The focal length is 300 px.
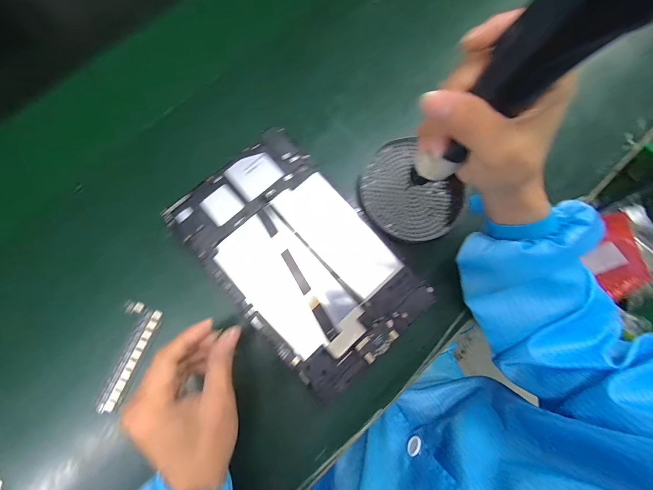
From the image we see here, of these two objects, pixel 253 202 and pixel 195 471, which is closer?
pixel 195 471

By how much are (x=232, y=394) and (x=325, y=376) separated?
86mm

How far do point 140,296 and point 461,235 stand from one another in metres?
0.546

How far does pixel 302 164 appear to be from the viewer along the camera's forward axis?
0.308 metres

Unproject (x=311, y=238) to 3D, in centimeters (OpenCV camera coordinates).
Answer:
(-1.5, -0.6, 29.9)

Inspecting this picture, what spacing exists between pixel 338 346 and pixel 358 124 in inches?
9.35

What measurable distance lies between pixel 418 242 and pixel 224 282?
20.3 cm

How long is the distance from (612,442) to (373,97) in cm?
36.9

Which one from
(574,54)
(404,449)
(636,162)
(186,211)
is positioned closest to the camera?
(574,54)

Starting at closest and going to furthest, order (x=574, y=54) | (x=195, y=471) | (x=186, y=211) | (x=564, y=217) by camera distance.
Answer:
(x=574, y=54)
(x=195, y=471)
(x=564, y=217)
(x=186, y=211)

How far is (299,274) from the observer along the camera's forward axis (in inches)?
11.53

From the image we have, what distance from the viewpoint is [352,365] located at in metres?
0.283

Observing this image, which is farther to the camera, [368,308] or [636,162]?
[636,162]

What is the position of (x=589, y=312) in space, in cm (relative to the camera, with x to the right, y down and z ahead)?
(24.2, 6.2, 27.4)

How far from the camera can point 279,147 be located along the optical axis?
0.309 meters

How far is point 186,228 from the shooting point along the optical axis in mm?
290

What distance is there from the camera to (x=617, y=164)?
0.352m

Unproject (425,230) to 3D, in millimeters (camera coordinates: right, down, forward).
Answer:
(107, -15, 322)

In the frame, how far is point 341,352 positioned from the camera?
0.926 ft

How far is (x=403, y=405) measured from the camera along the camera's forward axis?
0.393 m

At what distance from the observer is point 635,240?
0.517 m

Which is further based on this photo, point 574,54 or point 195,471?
point 195,471

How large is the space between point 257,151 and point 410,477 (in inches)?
14.42
